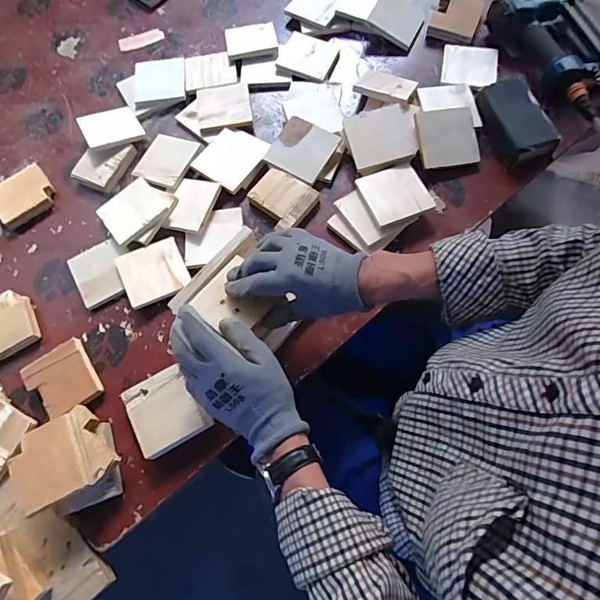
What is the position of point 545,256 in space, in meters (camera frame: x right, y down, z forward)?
(0.249, -0.044, 0.442)

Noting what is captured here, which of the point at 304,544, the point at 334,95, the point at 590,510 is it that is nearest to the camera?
the point at 590,510

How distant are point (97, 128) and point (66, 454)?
504 millimetres

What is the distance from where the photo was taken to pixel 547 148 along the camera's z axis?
659 millimetres

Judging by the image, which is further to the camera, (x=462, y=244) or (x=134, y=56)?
(x=134, y=56)

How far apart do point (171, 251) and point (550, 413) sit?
529 mm

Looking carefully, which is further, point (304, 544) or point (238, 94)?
point (238, 94)

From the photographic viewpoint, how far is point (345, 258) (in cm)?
49.8

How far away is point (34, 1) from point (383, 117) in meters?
0.73

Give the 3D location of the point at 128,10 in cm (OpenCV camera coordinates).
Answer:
(-32.9, -55.7, 84.0)

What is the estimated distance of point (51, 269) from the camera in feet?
2.19

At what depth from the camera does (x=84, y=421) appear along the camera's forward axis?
1.794 ft

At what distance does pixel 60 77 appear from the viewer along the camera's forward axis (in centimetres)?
80.0

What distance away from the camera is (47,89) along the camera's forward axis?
2.595 ft

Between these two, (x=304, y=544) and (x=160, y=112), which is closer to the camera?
(x=304, y=544)

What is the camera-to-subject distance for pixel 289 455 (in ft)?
1.41

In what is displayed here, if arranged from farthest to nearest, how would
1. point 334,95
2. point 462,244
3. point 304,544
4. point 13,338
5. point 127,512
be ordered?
point 334,95, point 13,338, point 127,512, point 462,244, point 304,544

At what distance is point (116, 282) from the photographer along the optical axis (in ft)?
2.09

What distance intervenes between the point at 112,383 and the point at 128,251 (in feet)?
0.64

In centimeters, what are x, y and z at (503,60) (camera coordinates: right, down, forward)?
(35.6, -41.9, 76.3)

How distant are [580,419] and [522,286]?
0.23m

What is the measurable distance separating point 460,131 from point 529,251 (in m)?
0.32

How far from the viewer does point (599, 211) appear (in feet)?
2.31
